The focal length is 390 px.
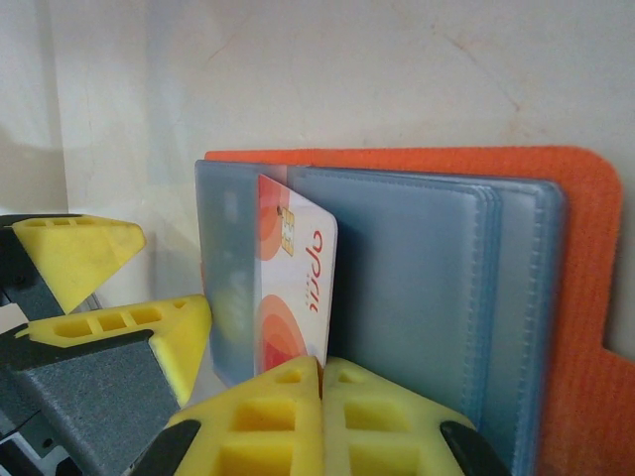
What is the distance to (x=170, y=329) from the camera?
5.31 inches

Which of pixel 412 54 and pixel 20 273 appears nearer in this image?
pixel 412 54

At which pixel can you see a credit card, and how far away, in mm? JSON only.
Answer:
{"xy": [295, 288], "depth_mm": 101}

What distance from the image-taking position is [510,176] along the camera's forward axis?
6.8cm

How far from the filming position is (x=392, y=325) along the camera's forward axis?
0.082 meters

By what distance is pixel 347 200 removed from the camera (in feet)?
0.292

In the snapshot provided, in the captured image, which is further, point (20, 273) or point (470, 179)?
point (20, 273)

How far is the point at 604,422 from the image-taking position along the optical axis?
6.0cm

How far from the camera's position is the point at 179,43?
0.178 metres

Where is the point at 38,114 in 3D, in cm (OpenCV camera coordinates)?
(-38.1, -17.0, 53.0)

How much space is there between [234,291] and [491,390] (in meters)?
0.096

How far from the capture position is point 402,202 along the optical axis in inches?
3.01

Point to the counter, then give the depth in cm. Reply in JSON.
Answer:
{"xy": [397, 69], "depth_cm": 8.6}

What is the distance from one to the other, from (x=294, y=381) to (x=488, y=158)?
5.9cm

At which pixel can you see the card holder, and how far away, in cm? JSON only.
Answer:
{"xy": [524, 238], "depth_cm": 6.1}

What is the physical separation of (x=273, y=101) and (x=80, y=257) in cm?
15.9

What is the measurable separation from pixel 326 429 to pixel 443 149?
57 millimetres

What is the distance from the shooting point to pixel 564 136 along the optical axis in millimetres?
62

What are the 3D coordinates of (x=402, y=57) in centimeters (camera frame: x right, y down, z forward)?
(1.9, -4.0, 8.5)

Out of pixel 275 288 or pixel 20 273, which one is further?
pixel 20 273
